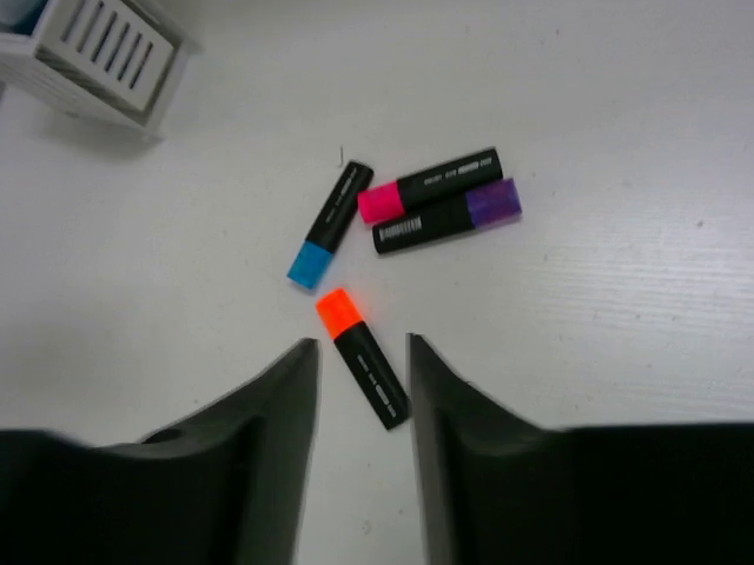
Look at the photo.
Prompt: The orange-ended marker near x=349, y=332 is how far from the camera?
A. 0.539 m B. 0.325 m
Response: B

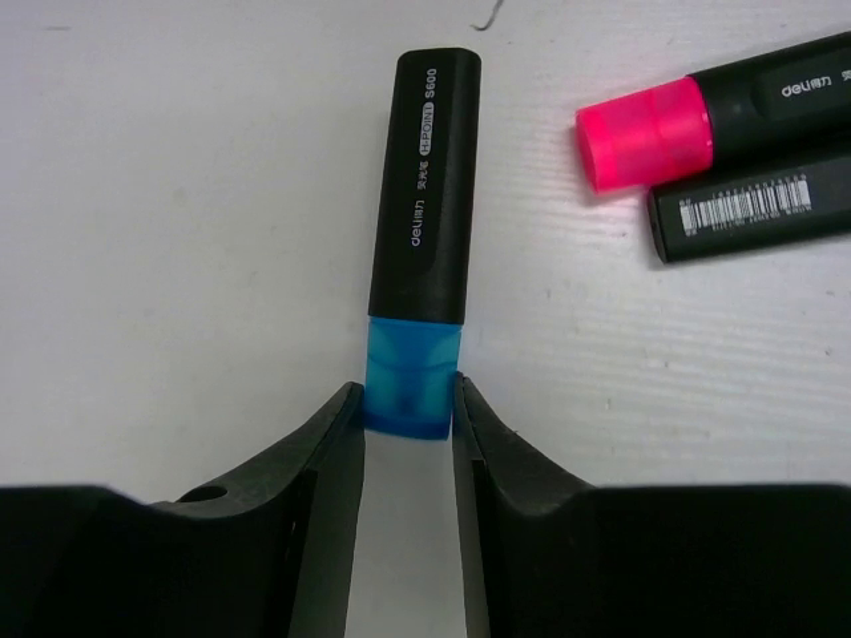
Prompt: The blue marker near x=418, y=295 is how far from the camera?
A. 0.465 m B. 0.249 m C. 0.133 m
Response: C

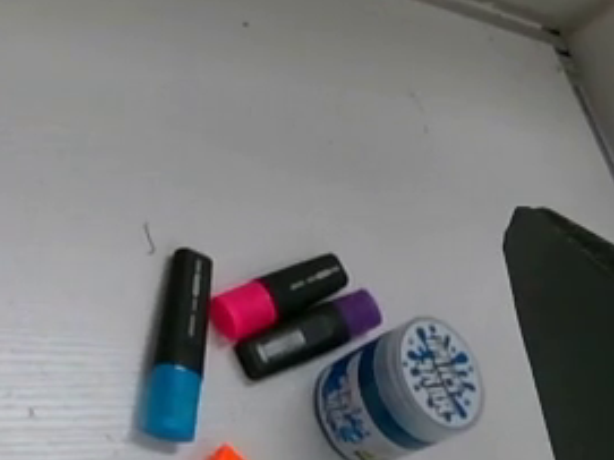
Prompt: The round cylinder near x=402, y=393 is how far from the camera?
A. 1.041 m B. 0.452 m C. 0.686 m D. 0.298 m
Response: B

